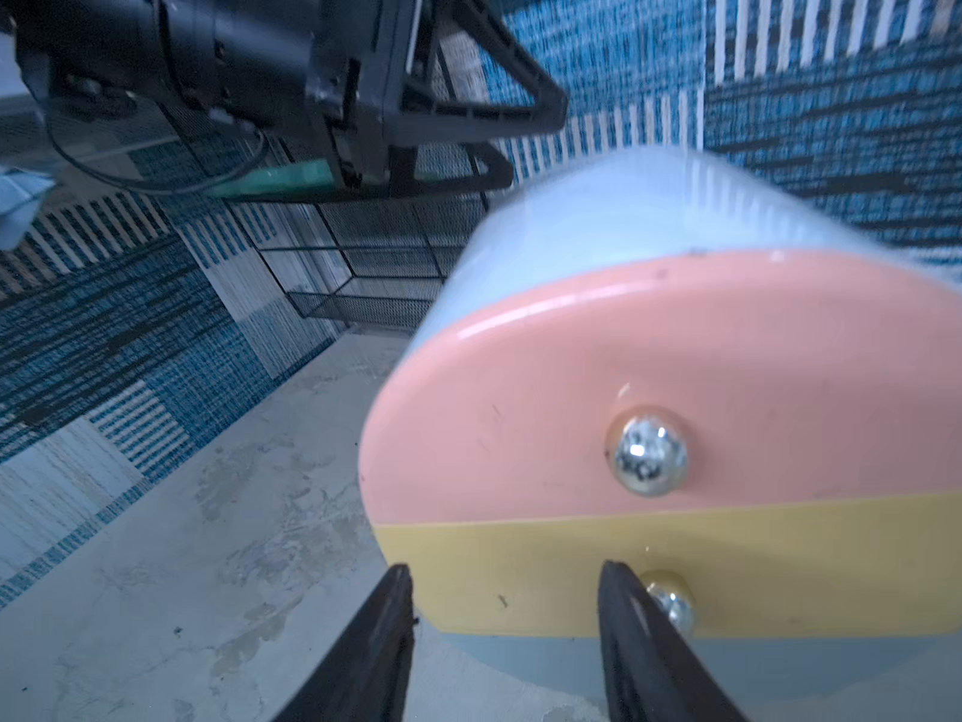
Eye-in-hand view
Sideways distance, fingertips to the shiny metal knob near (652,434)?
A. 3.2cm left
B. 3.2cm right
B
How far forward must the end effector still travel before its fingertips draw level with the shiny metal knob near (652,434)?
1.2cm
